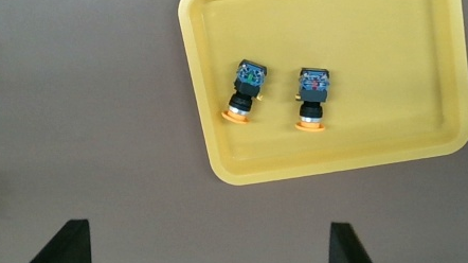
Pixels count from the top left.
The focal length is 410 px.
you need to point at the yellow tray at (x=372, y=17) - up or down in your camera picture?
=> Direction: up.
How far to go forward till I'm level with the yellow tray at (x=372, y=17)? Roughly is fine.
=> 14 inches in the pointing direction.
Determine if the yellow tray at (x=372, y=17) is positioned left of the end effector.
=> no
